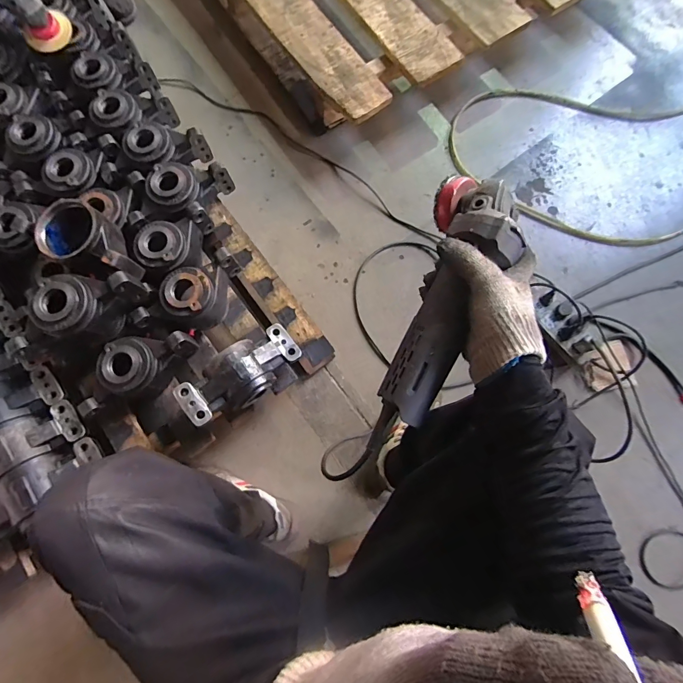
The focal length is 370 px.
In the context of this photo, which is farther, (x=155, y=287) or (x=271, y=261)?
(x=271, y=261)

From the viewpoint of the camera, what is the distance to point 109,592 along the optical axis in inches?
14.89

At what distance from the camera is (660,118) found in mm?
851

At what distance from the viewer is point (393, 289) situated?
0.892m

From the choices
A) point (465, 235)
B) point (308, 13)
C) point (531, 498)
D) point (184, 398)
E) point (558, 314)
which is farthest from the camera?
point (308, 13)

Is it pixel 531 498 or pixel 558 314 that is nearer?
pixel 531 498

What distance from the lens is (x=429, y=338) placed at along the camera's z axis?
0.368 metres

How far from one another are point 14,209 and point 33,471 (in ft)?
1.696

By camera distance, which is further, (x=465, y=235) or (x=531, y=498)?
(x=465, y=235)

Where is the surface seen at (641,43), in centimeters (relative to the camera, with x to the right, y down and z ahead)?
(72.5, -71.9, 89.7)

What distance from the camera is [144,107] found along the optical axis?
80.7cm

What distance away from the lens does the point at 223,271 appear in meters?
0.748

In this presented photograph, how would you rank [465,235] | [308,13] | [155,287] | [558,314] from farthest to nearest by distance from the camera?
[308,13] → [558,314] → [155,287] → [465,235]

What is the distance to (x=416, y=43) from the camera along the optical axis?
0.864 meters

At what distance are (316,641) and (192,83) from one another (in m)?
1.249

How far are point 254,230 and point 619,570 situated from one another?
88.3 cm

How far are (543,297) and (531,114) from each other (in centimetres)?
46.7

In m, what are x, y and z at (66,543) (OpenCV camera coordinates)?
(-0.278, 0.204, 0.375)

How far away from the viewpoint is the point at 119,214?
0.744m

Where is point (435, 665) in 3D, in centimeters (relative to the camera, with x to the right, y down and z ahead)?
(3.1, 10.8, 12.4)

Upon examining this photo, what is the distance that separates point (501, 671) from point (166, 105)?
1.043 meters

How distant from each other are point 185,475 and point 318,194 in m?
0.725

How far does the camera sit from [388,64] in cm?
89.6
